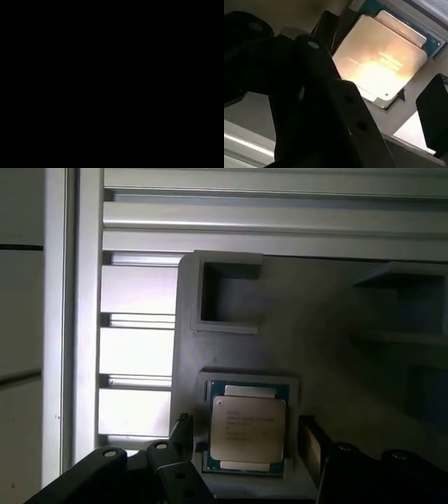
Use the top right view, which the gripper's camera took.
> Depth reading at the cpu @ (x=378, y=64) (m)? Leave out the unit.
0.148
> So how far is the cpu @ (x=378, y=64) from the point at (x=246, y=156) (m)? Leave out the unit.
0.136
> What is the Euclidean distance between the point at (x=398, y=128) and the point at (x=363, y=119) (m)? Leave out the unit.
0.117
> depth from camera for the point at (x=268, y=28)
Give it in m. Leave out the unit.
0.109
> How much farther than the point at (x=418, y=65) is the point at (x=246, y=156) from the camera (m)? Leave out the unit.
0.083
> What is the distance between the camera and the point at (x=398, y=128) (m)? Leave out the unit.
0.193
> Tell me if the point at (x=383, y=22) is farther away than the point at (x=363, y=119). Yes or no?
Yes.
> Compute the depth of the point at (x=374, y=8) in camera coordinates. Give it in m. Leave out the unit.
0.136
